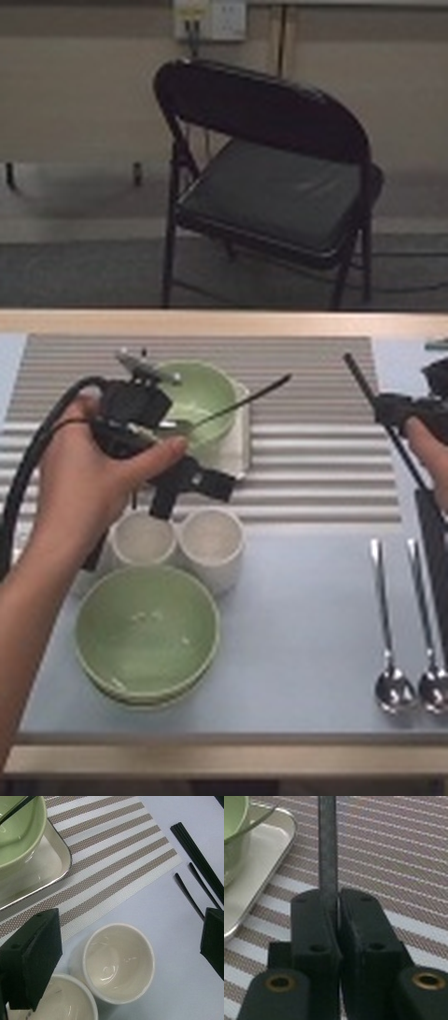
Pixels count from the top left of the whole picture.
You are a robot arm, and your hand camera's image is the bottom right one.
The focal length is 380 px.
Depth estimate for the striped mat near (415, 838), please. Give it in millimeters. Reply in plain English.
Along the camera's viewing axis, the striped mat near (415, 838) is 341 millimeters out.
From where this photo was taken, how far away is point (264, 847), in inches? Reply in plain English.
From the lens, point (264, 847) is about 13.5 inches away.
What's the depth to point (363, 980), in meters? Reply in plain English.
Seen from the camera, point (363, 980) lies at a depth of 0.079 meters.
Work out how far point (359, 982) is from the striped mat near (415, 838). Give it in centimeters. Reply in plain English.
The actual distance between point (359, 982) and the striped mat near (415, 838) is close to 28.0 centimeters.
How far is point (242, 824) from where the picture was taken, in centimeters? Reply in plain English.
Looking through the camera, point (242, 824) is about 27.0 centimeters away.
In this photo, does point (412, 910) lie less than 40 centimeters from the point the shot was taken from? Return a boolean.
true
